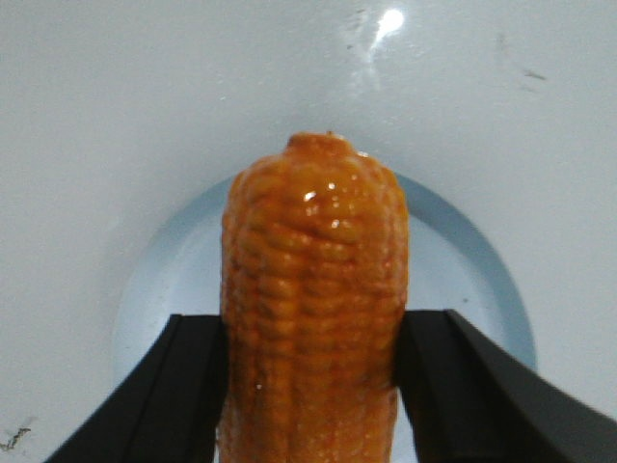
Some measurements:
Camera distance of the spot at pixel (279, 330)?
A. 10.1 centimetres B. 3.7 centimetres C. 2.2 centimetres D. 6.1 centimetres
A. 10.1 centimetres
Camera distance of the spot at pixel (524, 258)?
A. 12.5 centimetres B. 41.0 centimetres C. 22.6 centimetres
C. 22.6 centimetres
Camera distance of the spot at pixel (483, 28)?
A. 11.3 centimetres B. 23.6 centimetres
B. 23.6 centimetres
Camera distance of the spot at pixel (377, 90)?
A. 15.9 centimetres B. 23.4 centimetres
B. 23.4 centimetres
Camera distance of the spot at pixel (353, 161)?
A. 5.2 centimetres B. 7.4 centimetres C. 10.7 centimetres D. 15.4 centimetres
C. 10.7 centimetres
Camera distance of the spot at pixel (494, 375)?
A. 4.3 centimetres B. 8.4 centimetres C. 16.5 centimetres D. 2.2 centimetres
B. 8.4 centimetres
